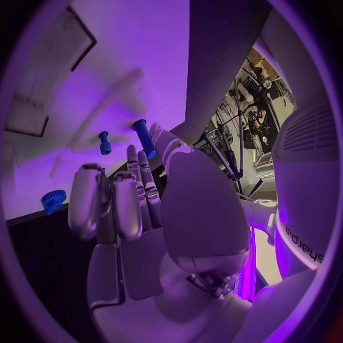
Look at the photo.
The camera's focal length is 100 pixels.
> Camera distance of point x=218, y=78? Roughly is fine.
132 mm
> What's the camera's distance to the blue peg at x=143, y=133? Roughly is fine.
122 mm
> Is point x=146, y=147 or point x=124, y=141 the nearer one?
point x=146, y=147
> Please determine how far apart the blue peg at x=143, y=133 and point x=93, y=138 are. Roughly is fine.
65 mm
> Which one is more distant from the lens: point x=199, y=81 or point x=93, y=138?
point x=199, y=81
